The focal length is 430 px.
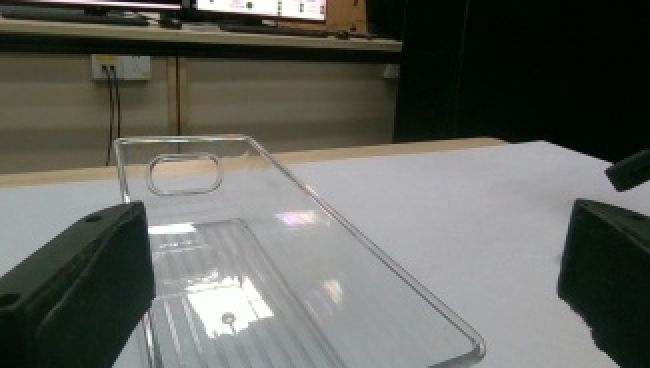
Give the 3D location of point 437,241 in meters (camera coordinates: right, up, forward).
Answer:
(0.093, -0.048, 0.364)

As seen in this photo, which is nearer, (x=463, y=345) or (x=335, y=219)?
(x=463, y=345)

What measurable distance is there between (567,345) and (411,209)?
192 mm

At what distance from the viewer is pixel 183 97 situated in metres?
1.515

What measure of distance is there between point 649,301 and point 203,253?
0.281m

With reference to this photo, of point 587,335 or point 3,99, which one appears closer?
point 587,335

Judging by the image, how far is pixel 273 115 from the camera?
1748mm

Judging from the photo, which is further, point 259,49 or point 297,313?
point 259,49

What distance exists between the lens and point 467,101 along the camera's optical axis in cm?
165.7

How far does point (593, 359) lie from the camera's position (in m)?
0.245

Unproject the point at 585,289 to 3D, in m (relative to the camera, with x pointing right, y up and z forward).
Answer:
(0.052, -0.021, 0.088)

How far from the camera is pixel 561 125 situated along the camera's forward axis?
1.499 metres

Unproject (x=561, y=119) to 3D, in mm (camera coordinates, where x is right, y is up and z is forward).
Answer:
(804, 221, 1497)

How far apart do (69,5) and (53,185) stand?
1.392 m

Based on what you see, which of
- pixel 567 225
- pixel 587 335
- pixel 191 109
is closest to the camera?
pixel 587 335

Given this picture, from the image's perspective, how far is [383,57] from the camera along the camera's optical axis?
4.800 feet

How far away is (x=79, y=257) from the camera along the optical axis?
0.062m

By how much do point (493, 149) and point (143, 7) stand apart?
4.767 feet

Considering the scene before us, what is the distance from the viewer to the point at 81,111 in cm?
131.9

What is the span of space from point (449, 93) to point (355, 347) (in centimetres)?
157.0

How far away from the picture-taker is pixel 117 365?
0.692 feet

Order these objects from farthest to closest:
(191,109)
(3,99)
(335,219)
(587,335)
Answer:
1. (191,109)
2. (3,99)
3. (587,335)
4. (335,219)

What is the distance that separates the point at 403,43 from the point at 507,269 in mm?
1300
